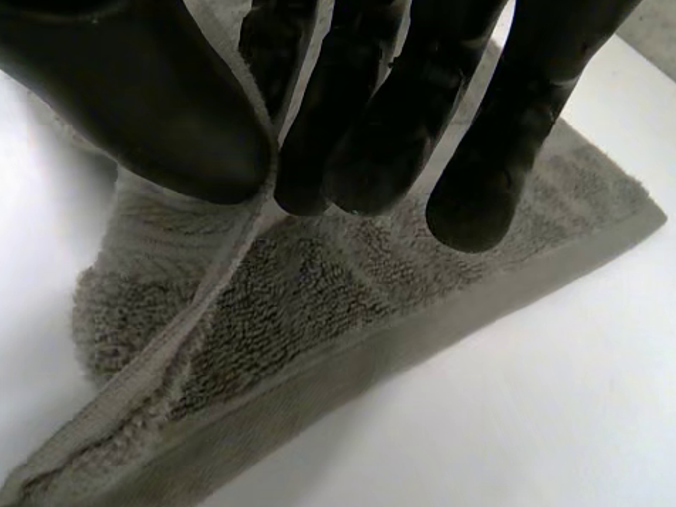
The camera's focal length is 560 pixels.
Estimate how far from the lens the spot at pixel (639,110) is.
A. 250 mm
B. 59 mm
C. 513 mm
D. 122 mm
C. 513 mm
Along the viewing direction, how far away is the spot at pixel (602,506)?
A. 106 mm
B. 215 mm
B. 215 mm
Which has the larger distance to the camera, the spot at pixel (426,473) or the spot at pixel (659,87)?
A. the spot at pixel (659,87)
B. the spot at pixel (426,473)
A. the spot at pixel (659,87)
